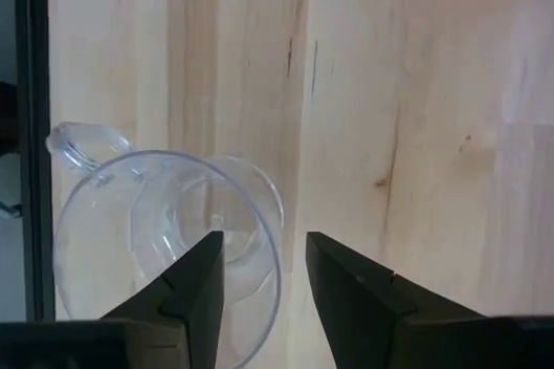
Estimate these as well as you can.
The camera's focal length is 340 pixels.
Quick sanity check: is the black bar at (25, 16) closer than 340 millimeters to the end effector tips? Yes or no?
yes
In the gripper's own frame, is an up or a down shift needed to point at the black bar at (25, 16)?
up
